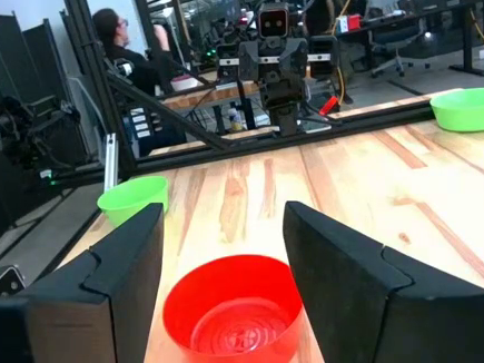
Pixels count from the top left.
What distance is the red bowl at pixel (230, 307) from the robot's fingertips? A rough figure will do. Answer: 11 inches.
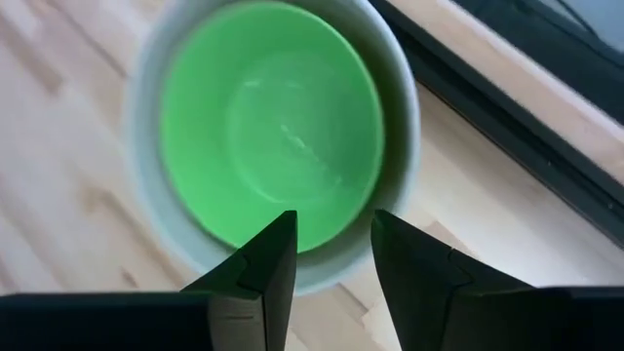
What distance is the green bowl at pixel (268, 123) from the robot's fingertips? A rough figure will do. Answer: 4 inches.
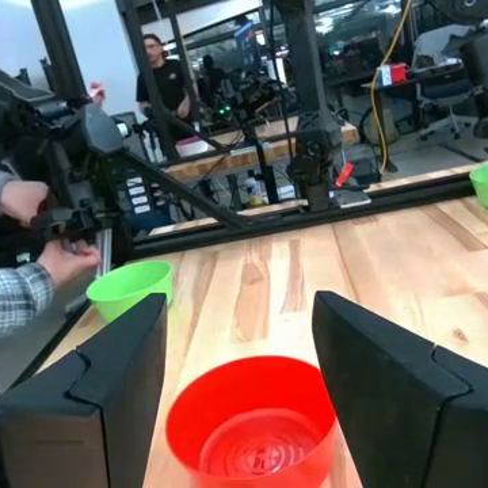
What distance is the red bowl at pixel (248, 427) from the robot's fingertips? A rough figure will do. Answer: 11 inches.
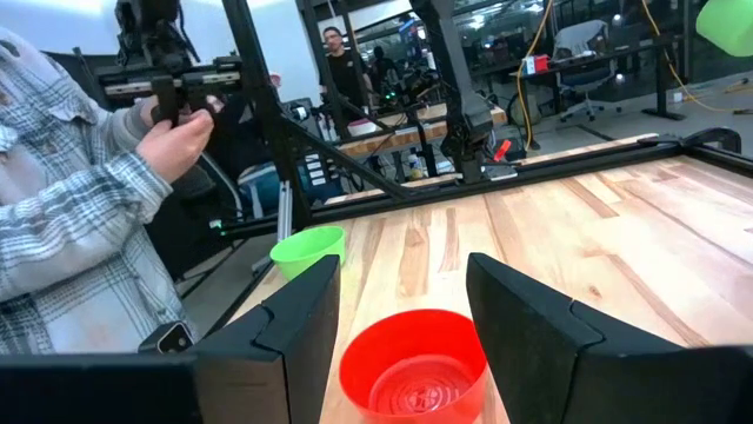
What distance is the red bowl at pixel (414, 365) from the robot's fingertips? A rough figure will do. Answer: 11 inches.
